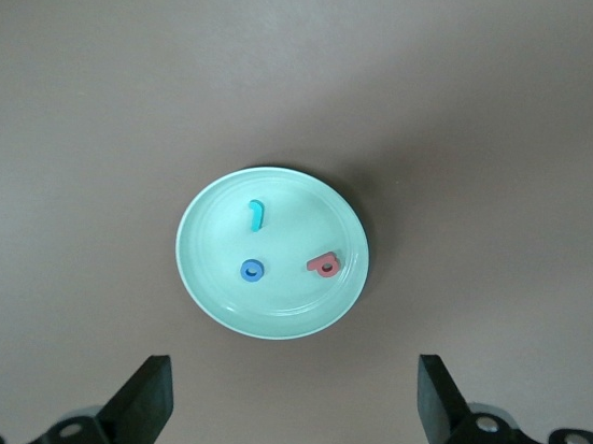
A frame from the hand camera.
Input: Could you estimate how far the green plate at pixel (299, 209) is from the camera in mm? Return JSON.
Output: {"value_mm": 422}
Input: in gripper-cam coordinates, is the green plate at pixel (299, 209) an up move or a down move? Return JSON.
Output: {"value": "up"}
